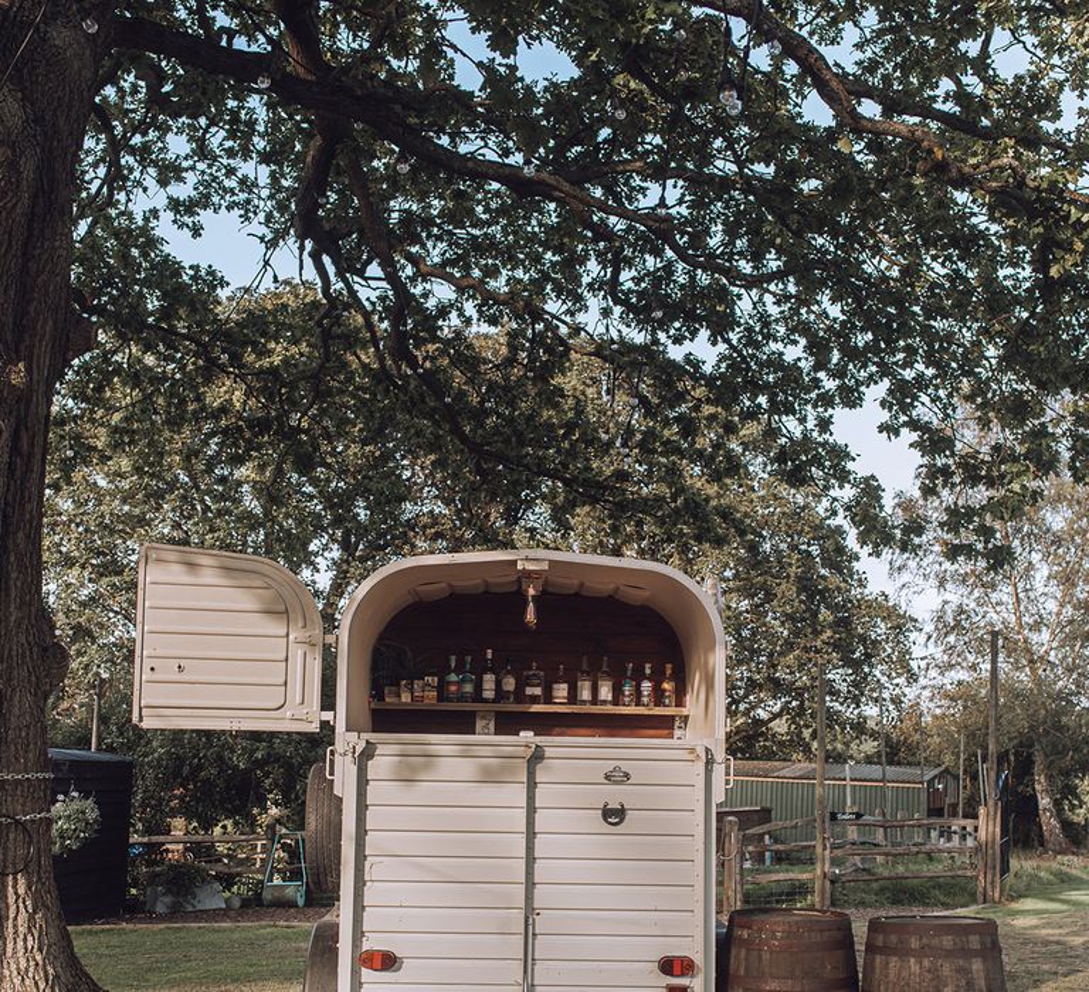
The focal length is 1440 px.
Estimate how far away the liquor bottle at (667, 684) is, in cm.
982.8
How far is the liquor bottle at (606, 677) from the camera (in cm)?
985.2
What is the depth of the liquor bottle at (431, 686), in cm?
972.7
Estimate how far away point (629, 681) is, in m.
9.836
